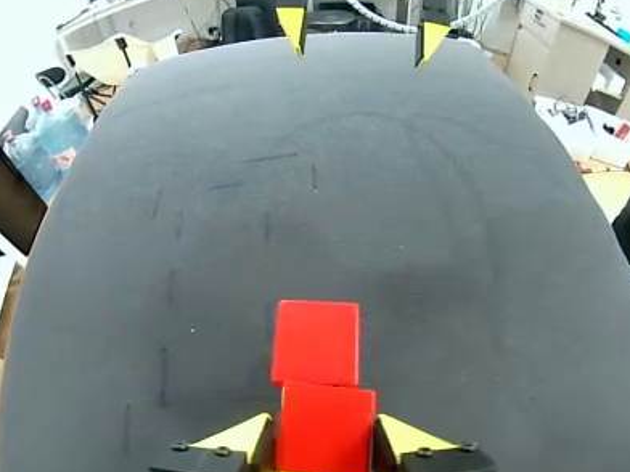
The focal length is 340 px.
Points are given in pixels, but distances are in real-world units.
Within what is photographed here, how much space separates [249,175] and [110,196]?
0.17 meters

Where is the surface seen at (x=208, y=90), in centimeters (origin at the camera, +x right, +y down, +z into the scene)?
(-15.8, -22.3, 45.9)

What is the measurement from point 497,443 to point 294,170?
0.986ft

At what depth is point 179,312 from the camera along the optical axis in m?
0.25

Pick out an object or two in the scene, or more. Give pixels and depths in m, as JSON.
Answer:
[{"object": "red cube", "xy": [323, 431], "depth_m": 0.094}]

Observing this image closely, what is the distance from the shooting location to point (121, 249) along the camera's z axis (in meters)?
0.29

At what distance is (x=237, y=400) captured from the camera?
210 millimetres

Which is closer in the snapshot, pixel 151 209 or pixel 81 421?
pixel 81 421

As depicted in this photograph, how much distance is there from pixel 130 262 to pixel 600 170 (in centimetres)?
229.2

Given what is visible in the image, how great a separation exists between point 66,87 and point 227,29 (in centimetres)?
105.3

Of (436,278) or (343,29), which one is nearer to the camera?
(436,278)

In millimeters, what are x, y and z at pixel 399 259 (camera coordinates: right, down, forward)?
(69, 18, 271)

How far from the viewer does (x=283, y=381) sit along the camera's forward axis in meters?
0.10

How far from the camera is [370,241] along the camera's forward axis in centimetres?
28.3

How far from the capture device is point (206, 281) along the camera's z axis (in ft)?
0.88

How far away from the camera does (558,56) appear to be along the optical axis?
1278 millimetres

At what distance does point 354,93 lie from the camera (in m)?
0.42

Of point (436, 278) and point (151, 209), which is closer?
point (436, 278)
